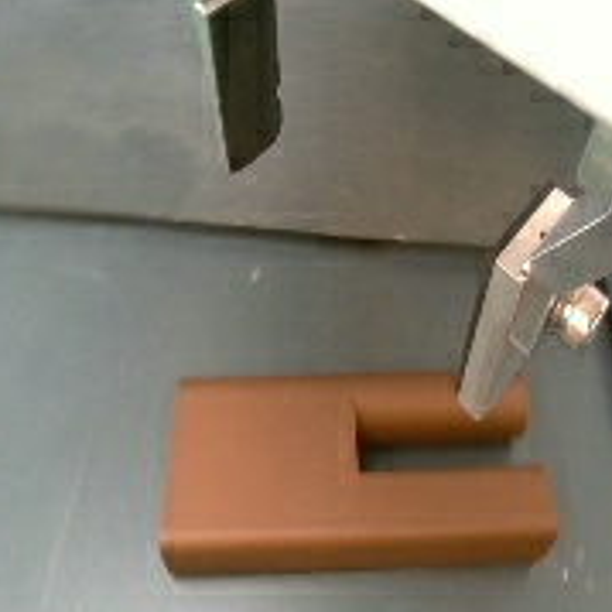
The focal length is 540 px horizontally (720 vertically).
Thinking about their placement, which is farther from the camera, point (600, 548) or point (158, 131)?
point (158, 131)

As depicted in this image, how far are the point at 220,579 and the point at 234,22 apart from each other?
154 mm

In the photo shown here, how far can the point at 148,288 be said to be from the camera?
0.287m

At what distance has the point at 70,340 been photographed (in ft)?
0.890

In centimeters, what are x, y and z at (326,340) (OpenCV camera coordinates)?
(1.1, 1.3, 26.8)

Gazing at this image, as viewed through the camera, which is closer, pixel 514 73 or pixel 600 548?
pixel 600 548

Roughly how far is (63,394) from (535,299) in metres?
0.222

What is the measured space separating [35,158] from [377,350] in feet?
0.673

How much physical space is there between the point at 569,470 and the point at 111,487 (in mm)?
202

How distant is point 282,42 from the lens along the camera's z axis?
0.285 meters

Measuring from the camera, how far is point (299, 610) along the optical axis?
0.665 ft

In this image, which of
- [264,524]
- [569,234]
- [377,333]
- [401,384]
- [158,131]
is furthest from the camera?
[158,131]

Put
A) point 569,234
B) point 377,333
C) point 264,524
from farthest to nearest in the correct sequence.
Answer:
point 377,333, point 264,524, point 569,234

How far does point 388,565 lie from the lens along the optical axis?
0.204 metres

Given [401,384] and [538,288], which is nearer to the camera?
[538,288]

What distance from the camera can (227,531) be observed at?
0.195 meters

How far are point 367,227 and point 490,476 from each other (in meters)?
0.126

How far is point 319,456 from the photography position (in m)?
0.209

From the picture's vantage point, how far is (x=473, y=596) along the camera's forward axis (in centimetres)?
20.3

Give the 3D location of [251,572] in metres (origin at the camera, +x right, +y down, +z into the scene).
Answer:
(-0.021, 0.079, 0.206)

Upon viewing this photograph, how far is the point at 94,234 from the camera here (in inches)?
12.10

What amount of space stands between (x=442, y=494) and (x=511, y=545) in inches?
1.16

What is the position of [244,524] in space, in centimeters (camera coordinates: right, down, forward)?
(-2.3, 6.1, 19.6)
